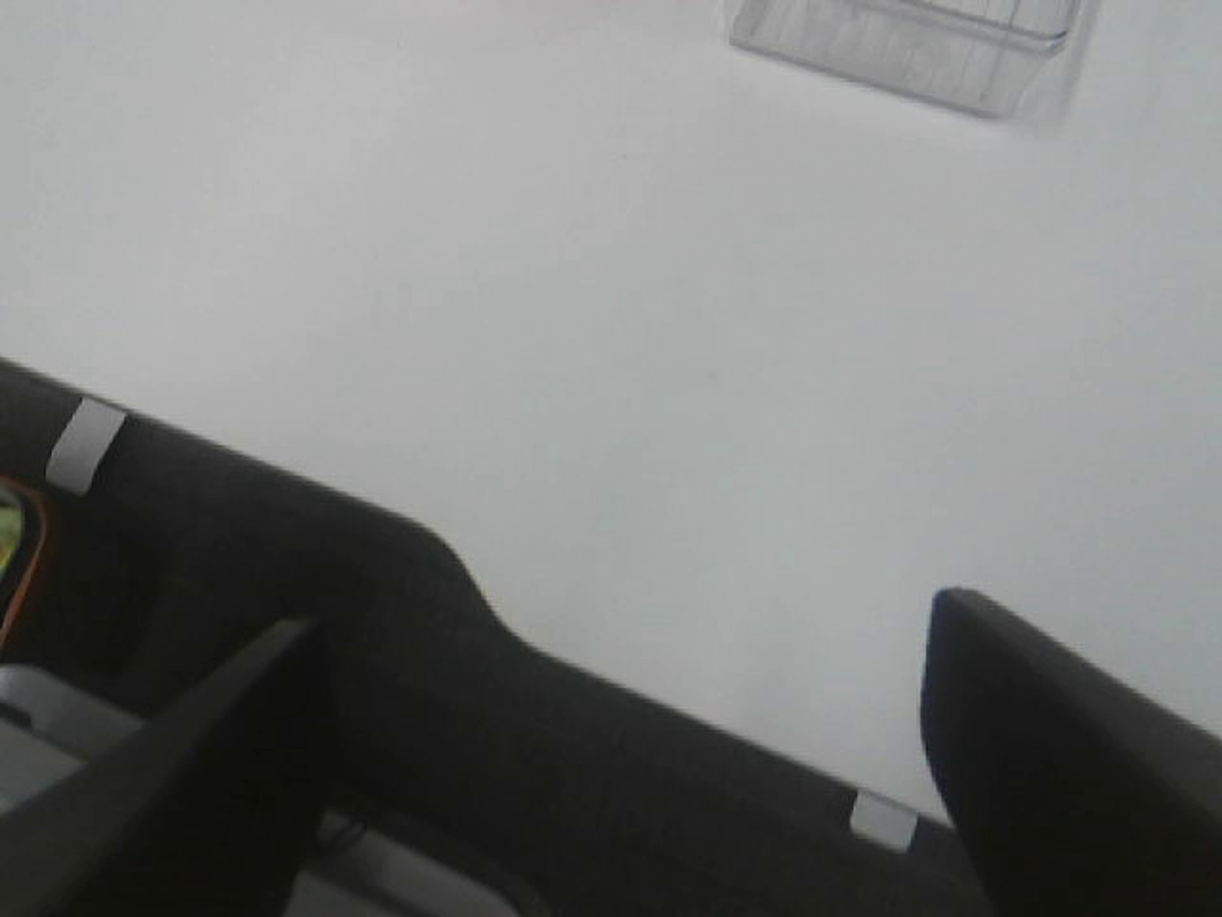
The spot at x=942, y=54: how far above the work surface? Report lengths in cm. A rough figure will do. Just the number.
2
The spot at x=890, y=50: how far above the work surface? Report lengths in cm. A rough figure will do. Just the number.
2
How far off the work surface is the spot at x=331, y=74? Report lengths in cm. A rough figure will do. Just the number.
0
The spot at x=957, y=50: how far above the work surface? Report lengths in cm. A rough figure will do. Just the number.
3
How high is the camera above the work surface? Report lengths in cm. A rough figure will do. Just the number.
33
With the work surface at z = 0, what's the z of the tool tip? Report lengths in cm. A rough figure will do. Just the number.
20
